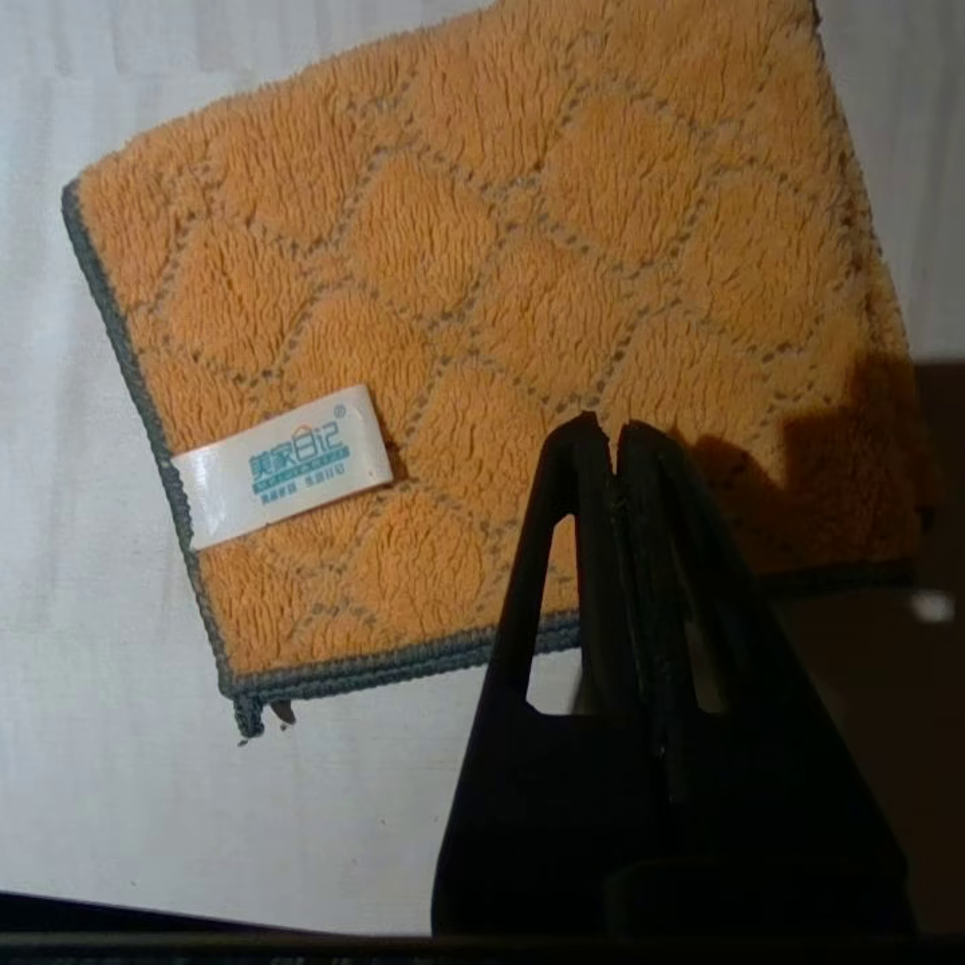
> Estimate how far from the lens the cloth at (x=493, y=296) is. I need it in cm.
roughly 18.0cm
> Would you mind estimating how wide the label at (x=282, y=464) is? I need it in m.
roughly 0.022m
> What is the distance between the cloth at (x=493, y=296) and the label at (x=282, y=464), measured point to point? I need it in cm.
roughly 5.9cm
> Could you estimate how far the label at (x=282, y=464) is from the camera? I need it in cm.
roughly 19.0cm
